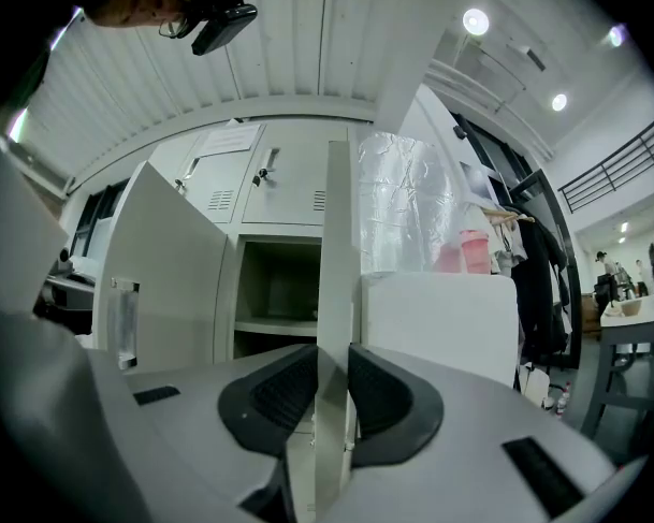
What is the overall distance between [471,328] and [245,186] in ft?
2.26

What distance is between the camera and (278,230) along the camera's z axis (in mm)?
366

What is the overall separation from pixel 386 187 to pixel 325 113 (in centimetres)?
118.5

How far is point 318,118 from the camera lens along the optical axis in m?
1.13

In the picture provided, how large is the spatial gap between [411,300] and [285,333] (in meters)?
0.27

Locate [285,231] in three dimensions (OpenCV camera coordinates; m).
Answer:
(-0.097, -0.069, 0.366)

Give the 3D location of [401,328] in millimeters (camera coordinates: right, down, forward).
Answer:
(150, 135, 297)

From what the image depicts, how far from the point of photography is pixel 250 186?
0.40m

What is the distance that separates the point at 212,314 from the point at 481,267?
73.7 centimetres

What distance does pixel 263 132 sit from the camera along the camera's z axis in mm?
456

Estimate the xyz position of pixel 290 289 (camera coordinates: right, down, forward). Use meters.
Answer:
(-0.136, 0.103, 0.590)

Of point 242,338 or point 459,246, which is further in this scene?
point 459,246

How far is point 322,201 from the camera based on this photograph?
0.39 meters

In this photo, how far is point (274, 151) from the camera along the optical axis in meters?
0.43

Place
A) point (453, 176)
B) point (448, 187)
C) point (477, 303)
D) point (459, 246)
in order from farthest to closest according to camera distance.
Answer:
point (453, 176) > point (448, 187) > point (459, 246) > point (477, 303)

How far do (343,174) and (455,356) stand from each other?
0.43m

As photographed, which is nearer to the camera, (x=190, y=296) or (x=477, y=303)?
(x=190, y=296)

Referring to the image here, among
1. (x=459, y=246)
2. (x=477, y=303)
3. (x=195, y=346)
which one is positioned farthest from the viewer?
(x=459, y=246)

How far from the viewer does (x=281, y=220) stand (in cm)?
37.4

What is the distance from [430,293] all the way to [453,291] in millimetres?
71

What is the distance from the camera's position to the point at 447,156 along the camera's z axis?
112.9cm

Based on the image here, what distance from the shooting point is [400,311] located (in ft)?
1.00

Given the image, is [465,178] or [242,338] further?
[465,178]
